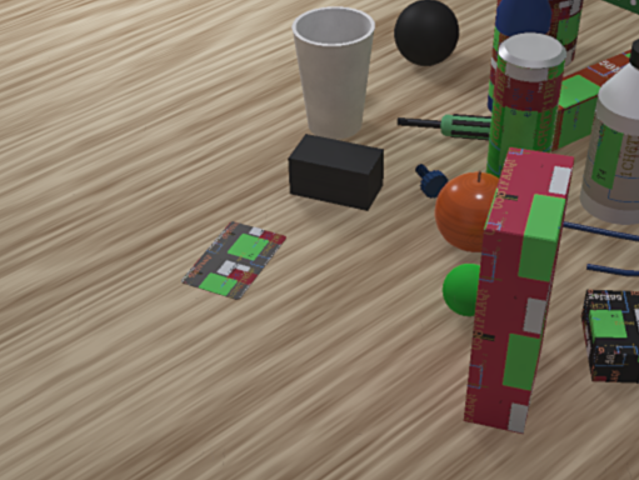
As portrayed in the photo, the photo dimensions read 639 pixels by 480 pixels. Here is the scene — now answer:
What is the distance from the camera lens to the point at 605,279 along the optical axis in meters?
0.791

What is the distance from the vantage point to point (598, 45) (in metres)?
1.079

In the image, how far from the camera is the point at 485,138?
939 millimetres

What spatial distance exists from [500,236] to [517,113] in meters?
0.268

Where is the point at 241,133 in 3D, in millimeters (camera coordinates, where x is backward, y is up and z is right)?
(-967, 102, -74)

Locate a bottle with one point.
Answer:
(633, 138)

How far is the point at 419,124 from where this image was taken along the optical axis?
0.949 m

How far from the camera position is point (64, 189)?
903mm

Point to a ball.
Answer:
[462,289]

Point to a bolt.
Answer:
(430,180)

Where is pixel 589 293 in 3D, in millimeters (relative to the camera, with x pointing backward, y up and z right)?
(-736, -39, 197)

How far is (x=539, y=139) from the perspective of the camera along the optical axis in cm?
83.3

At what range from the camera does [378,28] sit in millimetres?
1123

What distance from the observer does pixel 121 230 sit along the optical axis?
855 millimetres
